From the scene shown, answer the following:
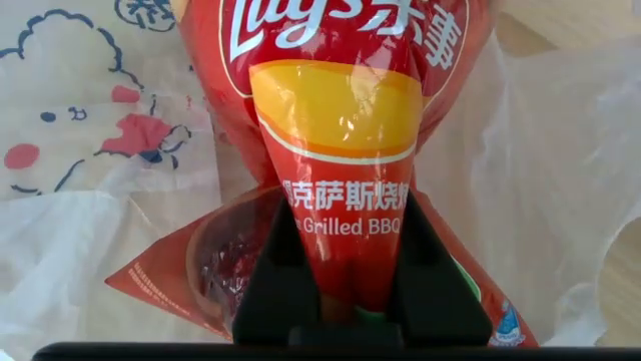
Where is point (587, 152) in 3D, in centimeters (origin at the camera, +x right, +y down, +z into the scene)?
(21.5, -2.0, 26.1)

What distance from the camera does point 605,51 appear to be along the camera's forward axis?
259mm

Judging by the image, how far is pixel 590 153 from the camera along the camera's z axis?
0.858 feet

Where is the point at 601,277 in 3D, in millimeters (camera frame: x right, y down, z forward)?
(204, 73, 235)

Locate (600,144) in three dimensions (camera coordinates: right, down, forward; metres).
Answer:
(0.228, -0.026, 0.264)

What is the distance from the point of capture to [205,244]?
0.331 feet

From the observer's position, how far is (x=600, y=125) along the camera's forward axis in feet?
0.873

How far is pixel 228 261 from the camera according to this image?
100 millimetres

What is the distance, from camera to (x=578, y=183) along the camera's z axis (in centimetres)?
25.6

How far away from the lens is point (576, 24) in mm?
260

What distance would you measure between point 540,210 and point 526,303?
0.073 m

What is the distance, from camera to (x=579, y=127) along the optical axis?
264mm

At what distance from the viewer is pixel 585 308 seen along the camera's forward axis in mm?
218
